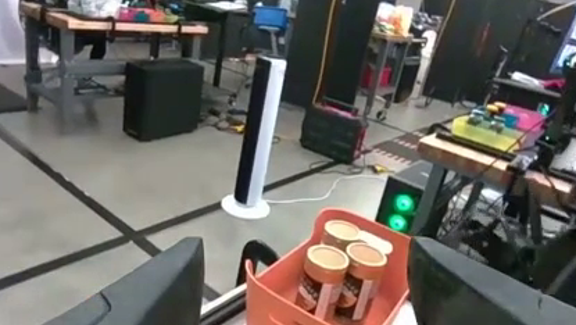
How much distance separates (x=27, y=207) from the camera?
2440mm

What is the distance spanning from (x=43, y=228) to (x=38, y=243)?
6.08 inches

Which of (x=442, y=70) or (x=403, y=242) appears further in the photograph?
(x=442, y=70)

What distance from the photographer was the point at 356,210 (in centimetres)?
318.6

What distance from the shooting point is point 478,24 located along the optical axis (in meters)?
5.06

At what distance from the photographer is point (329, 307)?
62.9 cm

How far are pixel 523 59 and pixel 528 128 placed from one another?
1386mm

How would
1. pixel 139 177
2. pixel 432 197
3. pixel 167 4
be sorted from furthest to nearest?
pixel 167 4 → pixel 139 177 → pixel 432 197

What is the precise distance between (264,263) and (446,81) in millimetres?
5111

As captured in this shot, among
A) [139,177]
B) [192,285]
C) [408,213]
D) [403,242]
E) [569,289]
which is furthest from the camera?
[139,177]

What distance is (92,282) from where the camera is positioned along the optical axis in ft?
6.43

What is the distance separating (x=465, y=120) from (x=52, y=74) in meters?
3.17

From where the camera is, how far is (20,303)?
1.76 meters

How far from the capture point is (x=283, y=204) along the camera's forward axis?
10.066 ft

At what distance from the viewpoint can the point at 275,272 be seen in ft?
2.10

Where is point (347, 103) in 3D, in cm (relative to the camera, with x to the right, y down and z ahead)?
(57.9, -57.4, 447.0)

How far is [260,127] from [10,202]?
1492 millimetres

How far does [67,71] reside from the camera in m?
3.32

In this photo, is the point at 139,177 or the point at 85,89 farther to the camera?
the point at 85,89

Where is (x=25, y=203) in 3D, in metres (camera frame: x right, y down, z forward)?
(-1.490, 0.232, 2.470)

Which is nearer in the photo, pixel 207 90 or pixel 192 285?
pixel 192 285

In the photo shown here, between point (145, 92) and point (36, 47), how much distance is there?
2.911ft

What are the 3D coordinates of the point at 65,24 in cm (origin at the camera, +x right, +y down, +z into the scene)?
(-152.3, -94.6, 304.3)
